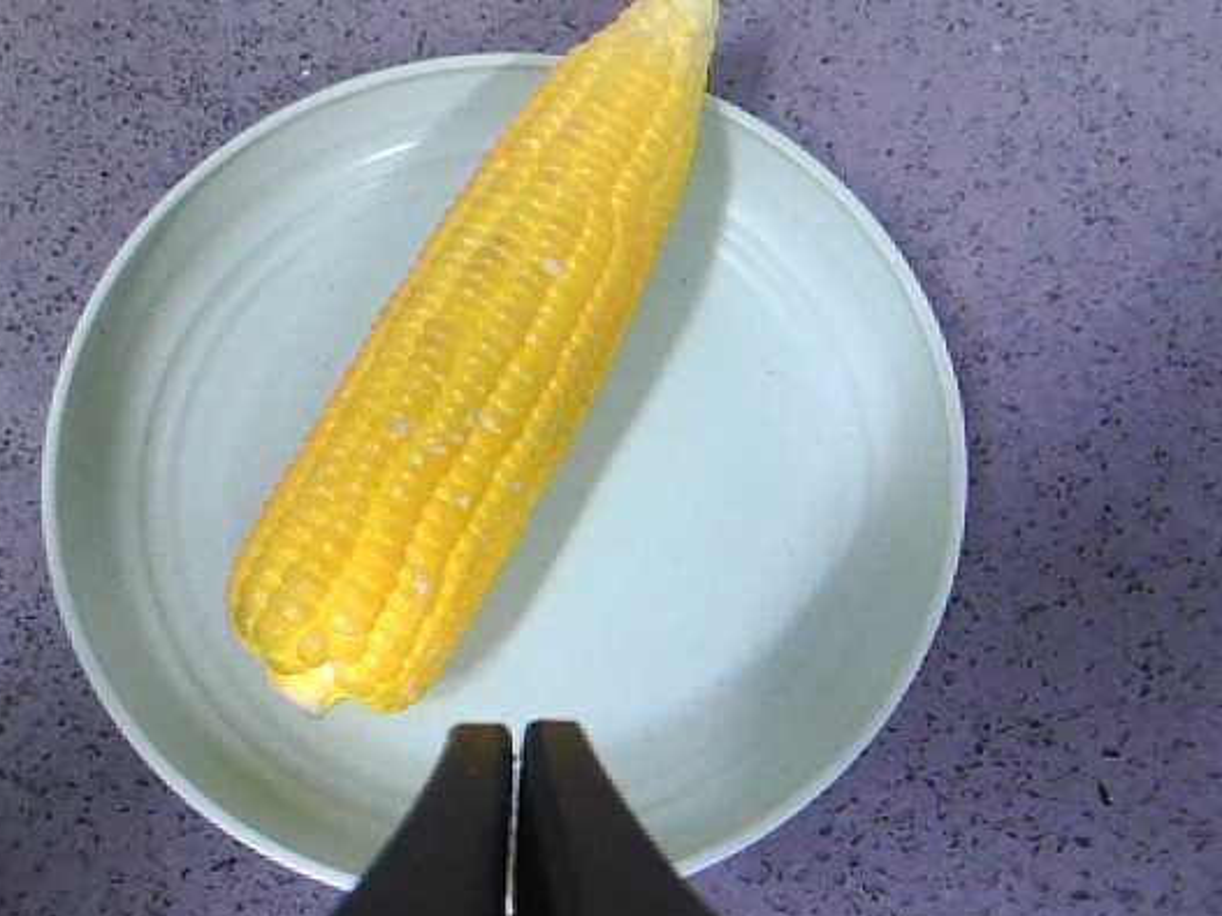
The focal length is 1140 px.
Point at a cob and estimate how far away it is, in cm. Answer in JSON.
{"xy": [372, 555], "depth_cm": 21.2}
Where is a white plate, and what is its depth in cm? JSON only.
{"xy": [722, 590], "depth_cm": 25.6}
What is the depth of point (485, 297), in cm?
22.3
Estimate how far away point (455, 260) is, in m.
0.23
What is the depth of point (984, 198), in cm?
29.3
